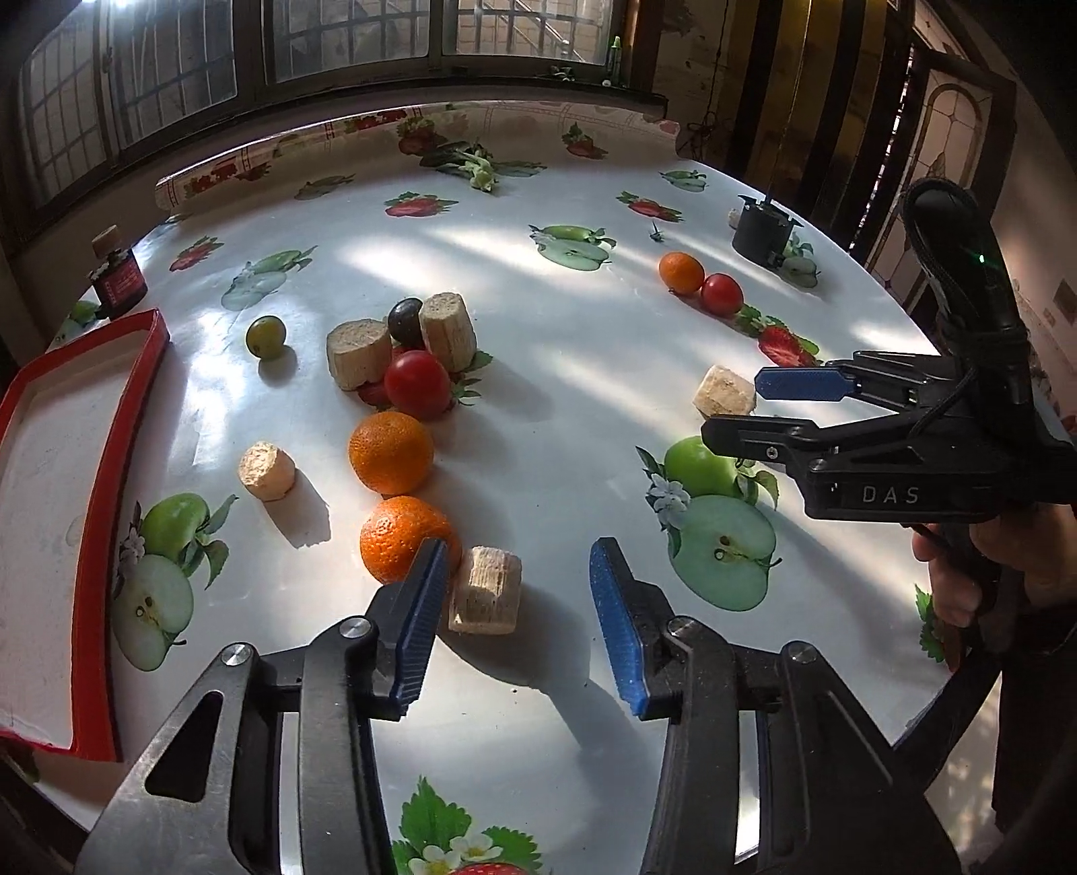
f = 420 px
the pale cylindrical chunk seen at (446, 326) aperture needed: 2.6 cm
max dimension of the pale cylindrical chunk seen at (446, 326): 4.3 cm
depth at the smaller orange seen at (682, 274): 27.4 cm
